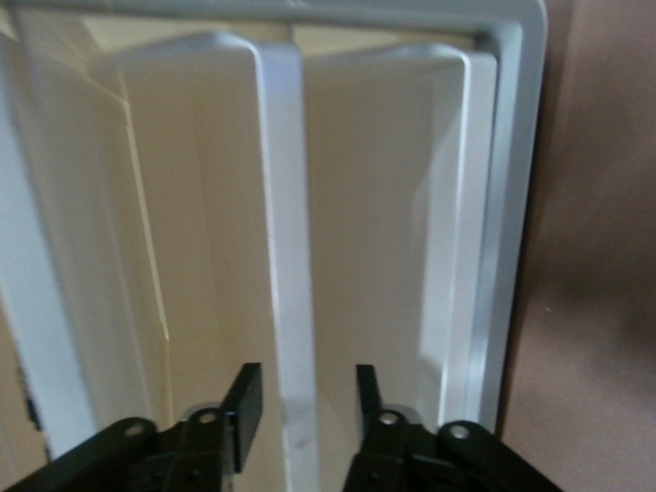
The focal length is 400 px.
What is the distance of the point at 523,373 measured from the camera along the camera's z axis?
160 millimetres

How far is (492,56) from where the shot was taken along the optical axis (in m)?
0.12

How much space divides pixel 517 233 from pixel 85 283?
0.15 metres

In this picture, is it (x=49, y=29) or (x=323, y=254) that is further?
(x=323, y=254)

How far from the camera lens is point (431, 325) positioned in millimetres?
173

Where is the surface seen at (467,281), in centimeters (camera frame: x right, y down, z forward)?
(5.2, 1.2, 15.0)

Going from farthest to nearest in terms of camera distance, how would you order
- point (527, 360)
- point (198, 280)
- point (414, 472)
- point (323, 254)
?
point (198, 280)
point (323, 254)
point (527, 360)
point (414, 472)

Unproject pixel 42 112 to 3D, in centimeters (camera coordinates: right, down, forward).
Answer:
(-7.6, -3.6, 10.3)

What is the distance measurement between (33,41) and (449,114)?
0.408ft

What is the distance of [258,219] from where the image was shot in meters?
0.12

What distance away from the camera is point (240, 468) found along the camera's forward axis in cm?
13.3

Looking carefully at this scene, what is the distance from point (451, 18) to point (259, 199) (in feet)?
0.25

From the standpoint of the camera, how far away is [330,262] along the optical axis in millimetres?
290

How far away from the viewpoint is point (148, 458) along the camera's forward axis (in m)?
0.11

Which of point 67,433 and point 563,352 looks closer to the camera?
point 67,433

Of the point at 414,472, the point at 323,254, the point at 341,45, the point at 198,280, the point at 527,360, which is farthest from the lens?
the point at 198,280

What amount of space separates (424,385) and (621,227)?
105mm

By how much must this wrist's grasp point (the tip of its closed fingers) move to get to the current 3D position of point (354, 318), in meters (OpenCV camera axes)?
(0.026, -0.017, 0.100)

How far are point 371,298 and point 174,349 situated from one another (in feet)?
0.88

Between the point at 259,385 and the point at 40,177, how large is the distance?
10.4cm

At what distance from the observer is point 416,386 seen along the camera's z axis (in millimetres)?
193

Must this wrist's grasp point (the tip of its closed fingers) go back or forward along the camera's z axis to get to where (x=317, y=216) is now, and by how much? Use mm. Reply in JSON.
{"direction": "forward", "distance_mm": 134}

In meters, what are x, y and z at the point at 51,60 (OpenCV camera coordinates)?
(-0.081, -0.055, 0.115)

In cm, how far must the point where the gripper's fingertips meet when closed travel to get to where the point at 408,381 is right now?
6.3

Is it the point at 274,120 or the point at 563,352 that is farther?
the point at 563,352

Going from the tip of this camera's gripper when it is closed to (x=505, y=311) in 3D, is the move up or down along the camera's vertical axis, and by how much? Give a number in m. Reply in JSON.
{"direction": "up", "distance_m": 0.039}

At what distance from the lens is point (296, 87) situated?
4.18 inches
